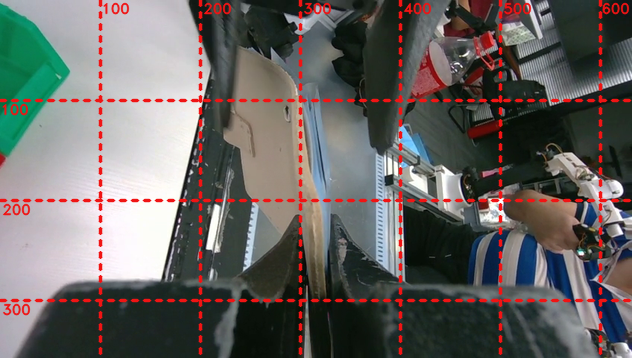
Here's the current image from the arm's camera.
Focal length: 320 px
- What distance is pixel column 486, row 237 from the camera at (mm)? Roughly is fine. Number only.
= 1034
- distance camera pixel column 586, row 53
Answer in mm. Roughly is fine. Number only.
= 3510
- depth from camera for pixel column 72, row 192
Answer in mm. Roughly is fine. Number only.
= 372
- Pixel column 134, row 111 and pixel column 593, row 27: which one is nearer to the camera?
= pixel column 134, row 111
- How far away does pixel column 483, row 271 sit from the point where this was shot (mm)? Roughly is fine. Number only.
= 946
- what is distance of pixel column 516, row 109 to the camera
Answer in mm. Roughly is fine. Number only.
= 3760
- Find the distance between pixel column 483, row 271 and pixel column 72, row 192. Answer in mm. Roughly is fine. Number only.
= 993
